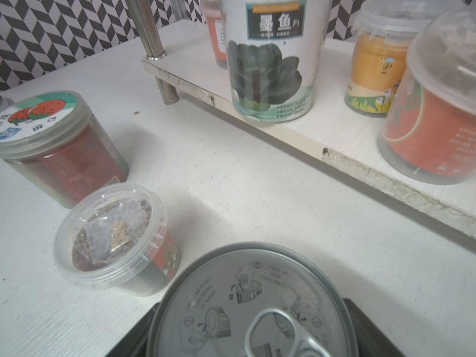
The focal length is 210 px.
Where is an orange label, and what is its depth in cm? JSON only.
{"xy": [445, 140], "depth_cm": 11.2}
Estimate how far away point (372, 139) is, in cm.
17.2
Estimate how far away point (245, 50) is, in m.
0.155
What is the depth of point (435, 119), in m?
0.111
